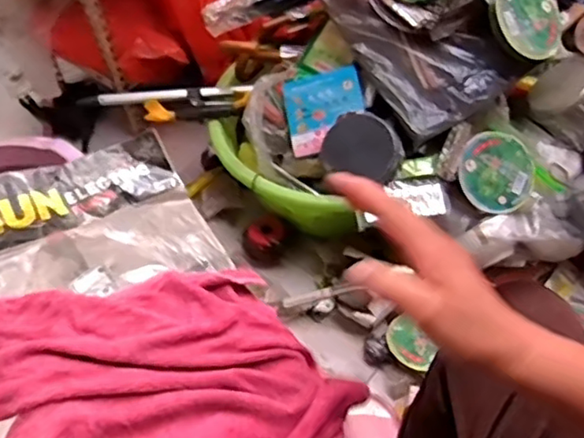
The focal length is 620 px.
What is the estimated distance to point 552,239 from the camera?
1019 millimetres

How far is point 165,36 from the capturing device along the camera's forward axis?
1238 millimetres

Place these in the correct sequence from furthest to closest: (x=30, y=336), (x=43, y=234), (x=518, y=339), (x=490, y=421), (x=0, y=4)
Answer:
(x=0, y=4), (x=490, y=421), (x=43, y=234), (x=30, y=336), (x=518, y=339)

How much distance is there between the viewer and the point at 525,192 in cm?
103.5

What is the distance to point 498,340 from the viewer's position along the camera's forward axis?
1.231ft

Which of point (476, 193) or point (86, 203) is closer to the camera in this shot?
point (86, 203)

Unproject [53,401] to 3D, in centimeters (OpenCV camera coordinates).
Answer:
(-15.6, 11.9, 41.3)

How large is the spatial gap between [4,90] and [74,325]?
1290 mm

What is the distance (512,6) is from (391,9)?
193 mm

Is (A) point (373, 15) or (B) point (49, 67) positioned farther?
(B) point (49, 67)

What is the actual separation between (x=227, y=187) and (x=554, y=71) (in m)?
0.662

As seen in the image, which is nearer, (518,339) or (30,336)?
(518,339)

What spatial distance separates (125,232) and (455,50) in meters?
0.715

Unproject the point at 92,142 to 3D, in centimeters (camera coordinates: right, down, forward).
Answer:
(-46.5, -17.8, 147.5)

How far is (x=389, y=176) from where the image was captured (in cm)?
104.5

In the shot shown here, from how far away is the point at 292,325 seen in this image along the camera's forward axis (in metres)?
1.105

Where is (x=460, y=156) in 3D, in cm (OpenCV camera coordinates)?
(28.1, -10.5, 102.8)

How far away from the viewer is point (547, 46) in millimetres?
993

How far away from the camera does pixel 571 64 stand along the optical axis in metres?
1.070

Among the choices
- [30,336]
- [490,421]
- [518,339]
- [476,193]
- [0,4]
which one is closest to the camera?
[518,339]

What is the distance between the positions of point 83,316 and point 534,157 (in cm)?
84.8

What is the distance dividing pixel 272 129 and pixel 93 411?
77.4 cm

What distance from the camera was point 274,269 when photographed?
3.874 ft
